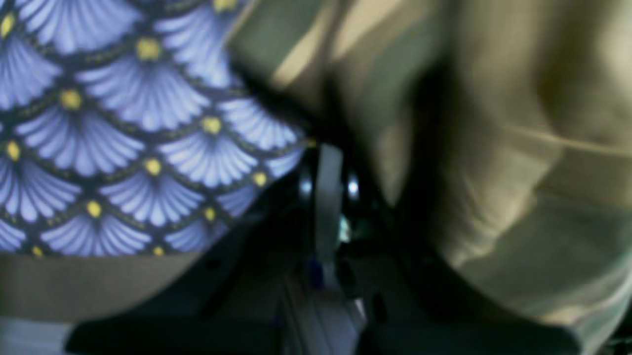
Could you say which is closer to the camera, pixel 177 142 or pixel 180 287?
pixel 180 287

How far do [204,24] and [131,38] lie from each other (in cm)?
2.1

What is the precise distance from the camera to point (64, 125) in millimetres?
81

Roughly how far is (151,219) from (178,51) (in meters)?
0.06

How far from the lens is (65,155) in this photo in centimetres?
8.4

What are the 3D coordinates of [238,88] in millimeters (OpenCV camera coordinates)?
(-28, -31, 90)

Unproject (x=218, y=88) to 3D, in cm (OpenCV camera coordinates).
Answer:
(-3.4, -3.1, 8.8)

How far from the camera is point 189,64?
83 millimetres

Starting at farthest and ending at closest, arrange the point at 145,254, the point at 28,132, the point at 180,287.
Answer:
1. the point at 145,254
2. the point at 28,132
3. the point at 180,287

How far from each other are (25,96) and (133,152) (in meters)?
0.03

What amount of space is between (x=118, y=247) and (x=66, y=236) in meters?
0.02

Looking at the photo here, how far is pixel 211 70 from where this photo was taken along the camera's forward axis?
86mm

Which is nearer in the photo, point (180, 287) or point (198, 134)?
point (180, 287)

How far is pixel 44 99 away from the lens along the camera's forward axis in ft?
0.25

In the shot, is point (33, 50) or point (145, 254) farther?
point (145, 254)

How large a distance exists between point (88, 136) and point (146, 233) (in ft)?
0.14

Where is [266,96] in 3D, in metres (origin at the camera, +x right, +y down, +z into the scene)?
(-0.019, -0.029, 0.094)

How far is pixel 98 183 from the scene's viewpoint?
92 millimetres

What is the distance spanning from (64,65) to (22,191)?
0.05 m

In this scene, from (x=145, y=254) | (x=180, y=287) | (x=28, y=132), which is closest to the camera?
(x=180, y=287)

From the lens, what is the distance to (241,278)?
0.207 ft

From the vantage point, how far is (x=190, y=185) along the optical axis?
0.10 m

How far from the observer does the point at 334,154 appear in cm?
10.1
